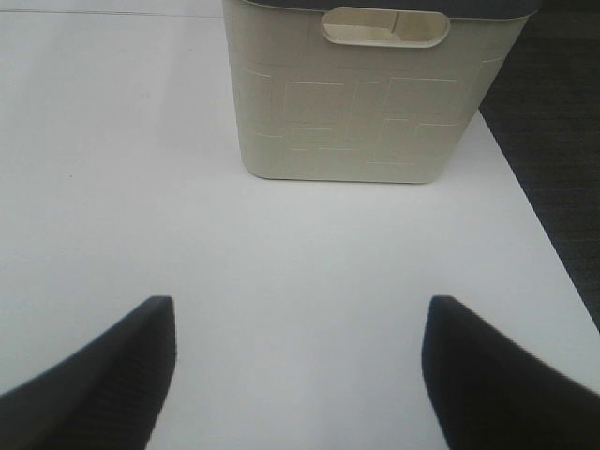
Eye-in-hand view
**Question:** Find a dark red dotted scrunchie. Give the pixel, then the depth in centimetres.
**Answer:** Not found

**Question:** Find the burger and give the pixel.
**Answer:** Burger not found

